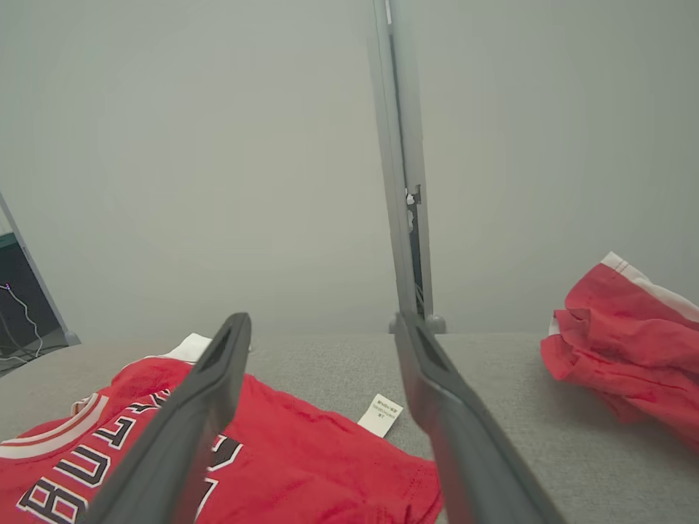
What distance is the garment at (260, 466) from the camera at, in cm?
Depth: 24.7 cm.
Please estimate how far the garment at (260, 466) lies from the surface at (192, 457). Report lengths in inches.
Approximately 8.4 in.
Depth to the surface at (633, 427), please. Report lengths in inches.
About 10.4 in from the camera.
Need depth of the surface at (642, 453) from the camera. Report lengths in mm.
It's about 245 mm away.
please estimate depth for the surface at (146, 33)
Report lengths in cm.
Somewhere near 62.1 cm.
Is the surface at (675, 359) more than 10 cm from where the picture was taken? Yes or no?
Yes.
